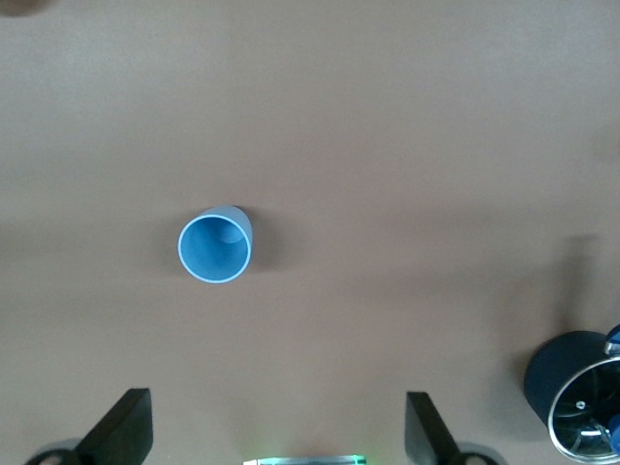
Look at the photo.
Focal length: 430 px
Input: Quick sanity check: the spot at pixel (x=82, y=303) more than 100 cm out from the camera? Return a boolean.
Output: false
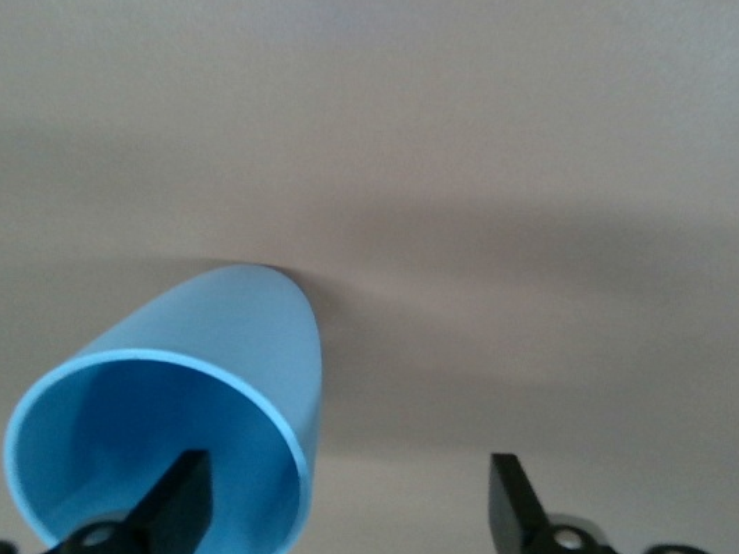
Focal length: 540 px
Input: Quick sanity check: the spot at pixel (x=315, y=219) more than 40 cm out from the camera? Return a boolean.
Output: false
